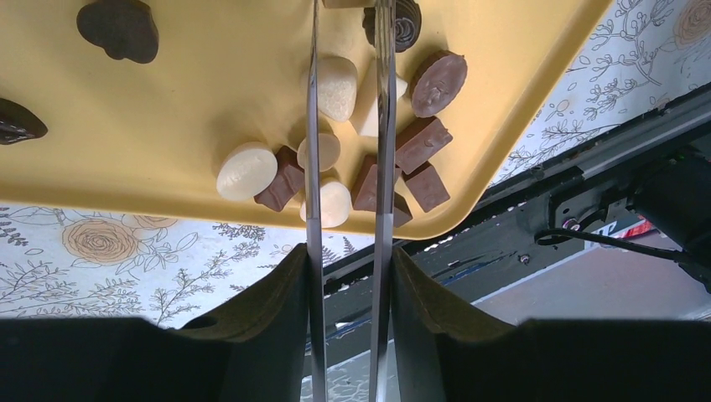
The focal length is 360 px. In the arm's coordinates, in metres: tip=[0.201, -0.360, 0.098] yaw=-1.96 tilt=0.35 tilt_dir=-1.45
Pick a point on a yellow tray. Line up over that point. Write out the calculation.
Yellow tray: at (147, 121)
Going straight down, the gripper lands at: (315, 161)
Offset right in the picture: about -0.080 m
Offset up in the picture: about 0.026 m
Picture right, in the arm's axes = (cos(yaw), sin(yaw)) = (cos(-1.96), sin(-1.96)) = (-0.379, -0.925)
Picture up, in the arm's axes = (-sin(yaw), cos(yaw)) = (0.925, -0.379)
Move = offset right * picture right + offset up * picture up = -0.080 * (-0.379, -0.925) + 0.026 * (0.925, -0.379) = (0.054, 0.064) m
New position = tip + move = (0.201, -0.360) + (0.054, 0.064) = (0.255, -0.296) m
Distance to move = sqrt(0.054^2 + 0.064^2) = 0.084 m
Lined up already (within 0.02 m)? 0.084 >= 0.02, so no
